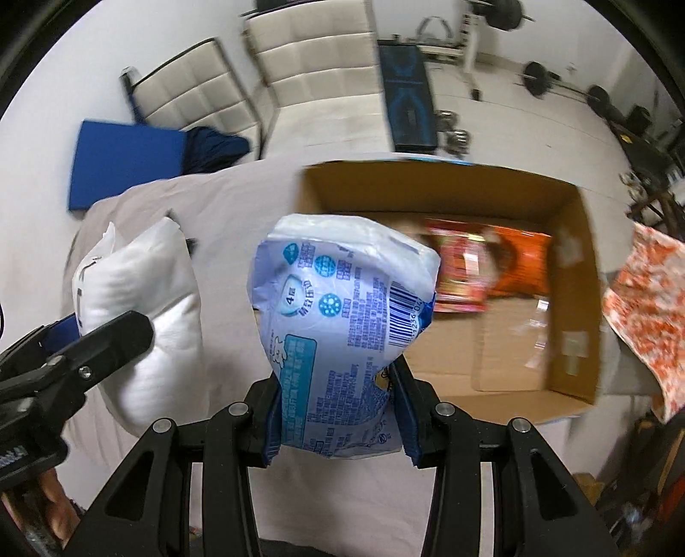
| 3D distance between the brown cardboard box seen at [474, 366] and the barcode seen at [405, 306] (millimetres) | 272 |
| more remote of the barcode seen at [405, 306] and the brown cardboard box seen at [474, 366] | brown cardboard box |
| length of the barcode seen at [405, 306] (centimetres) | 1.9 |
